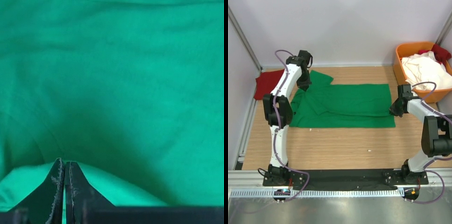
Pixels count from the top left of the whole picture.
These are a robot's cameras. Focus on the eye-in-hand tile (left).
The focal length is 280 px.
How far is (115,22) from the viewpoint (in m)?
0.210

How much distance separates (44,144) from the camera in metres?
0.249

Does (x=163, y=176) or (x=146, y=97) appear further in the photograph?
(x=163, y=176)

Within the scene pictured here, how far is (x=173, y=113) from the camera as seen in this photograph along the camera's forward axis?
0.803ft

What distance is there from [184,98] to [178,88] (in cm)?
1.0

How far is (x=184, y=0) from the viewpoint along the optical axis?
0.681 feet

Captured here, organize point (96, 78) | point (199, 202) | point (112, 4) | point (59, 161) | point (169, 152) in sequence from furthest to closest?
point (199, 202) > point (169, 152) > point (96, 78) > point (112, 4) > point (59, 161)

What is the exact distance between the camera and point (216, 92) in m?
0.239

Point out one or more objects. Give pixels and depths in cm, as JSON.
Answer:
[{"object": "collar", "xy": [63, 167], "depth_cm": 12.6}]

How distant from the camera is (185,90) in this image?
0.776ft

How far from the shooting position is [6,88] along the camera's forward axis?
8.77 inches

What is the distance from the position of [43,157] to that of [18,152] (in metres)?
0.024

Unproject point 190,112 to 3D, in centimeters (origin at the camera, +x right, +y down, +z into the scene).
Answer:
(6.5, 0.1, 24.5)

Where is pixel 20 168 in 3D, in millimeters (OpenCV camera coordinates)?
(-85, 53, 248)

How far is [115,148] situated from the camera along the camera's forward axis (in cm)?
25.5

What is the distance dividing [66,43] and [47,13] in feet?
0.082

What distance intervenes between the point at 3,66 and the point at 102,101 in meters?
0.085

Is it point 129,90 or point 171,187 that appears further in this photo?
point 171,187
